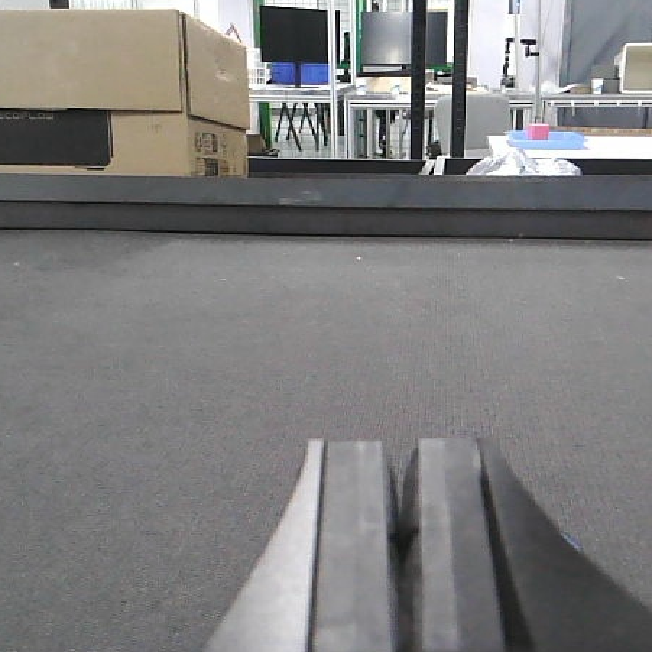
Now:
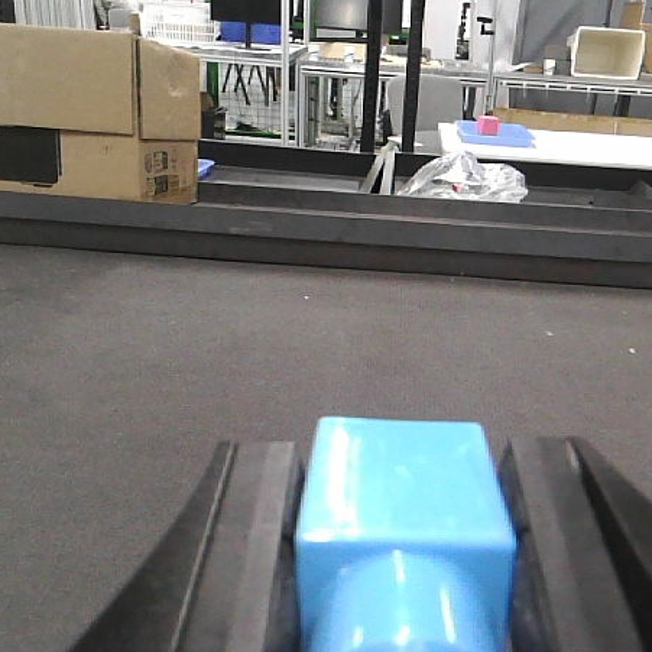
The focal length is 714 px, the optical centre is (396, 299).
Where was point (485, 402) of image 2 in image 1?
[555, 333]
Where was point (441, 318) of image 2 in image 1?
[501, 270]
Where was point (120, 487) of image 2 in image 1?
[167, 406]
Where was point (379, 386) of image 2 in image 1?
[438, 323]
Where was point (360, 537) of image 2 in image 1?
out of view
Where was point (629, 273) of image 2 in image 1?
out of view
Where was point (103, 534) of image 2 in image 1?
[147, 443]
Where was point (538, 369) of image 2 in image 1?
[611, 305]
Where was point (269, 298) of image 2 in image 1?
[321, 260]
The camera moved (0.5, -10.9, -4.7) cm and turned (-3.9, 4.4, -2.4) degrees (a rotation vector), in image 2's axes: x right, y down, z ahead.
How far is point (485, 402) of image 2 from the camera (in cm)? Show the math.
Same point in image 1: (555, 333)
Lens distortion: small
Without the rotation = (555, 333) rotated by (3.9, -4.4, 2.4) degrees = (498, 290)
Disparity in y = 290 − 402 = -112 px
Pixels from centre = 290 − 299 = -9 px
Depth = (focal length × move down − pixels from centre × move ahead) ÷ disparity = (714 × (-10.9) − (-9) × (-4.7)) ÷ (-112) = (-7782.6 − 42.3) ÷ (-112) = -7824.9 ÷ (-112) = 69.9 cm
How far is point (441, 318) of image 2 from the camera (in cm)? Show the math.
Same point in image 1: (501, 270)
Lens distortion: small
Without the rotation = (501, 270) rotated by (3.9, -4.4, 2.4) degrees = (448, 225)
Disparity in y = 225 − 318 = -93 px
Pixels from centre = 225 − 299 = -74 px
Depth = (focal length × move down − pixels from centre × move ahead) ÷ disparity = (714 × (-10.9) − (-74) × (-4.7)) ÷ (-93) = (-7782.6 − 347.8) ÷ (-93) = -8130.4 ÷ (-93) = 87.4 cm
